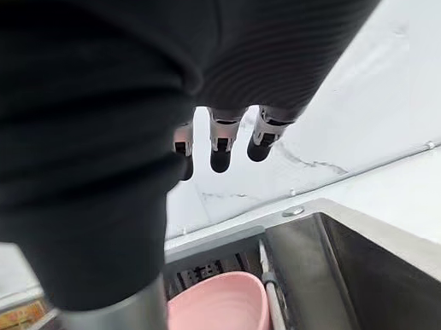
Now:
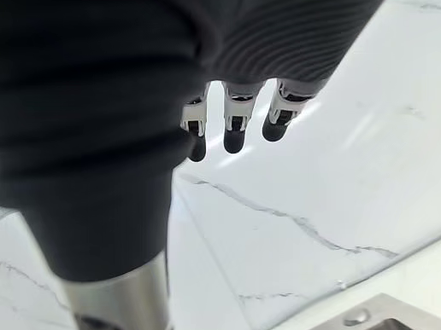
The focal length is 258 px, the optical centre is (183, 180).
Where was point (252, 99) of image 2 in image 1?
on the gripper
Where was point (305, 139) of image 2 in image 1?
hidden
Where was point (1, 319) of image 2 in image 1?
out of view
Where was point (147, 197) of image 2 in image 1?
on the gripper
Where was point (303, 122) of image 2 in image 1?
hidden
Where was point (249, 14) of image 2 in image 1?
on the gripper
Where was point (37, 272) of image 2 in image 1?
hidden
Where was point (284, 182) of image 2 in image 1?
hidden
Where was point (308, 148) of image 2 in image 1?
hidden
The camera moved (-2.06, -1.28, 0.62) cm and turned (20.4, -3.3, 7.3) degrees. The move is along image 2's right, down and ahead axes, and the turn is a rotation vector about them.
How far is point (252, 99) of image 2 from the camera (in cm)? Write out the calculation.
Match in image 1: it moves with the camera, so can't triangulate
Depth by eye ~ 11.5 cm
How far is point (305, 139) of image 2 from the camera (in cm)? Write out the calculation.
Match in image 1: hidden, so can't triangulate
Depth by eye ~ 48.7 cm
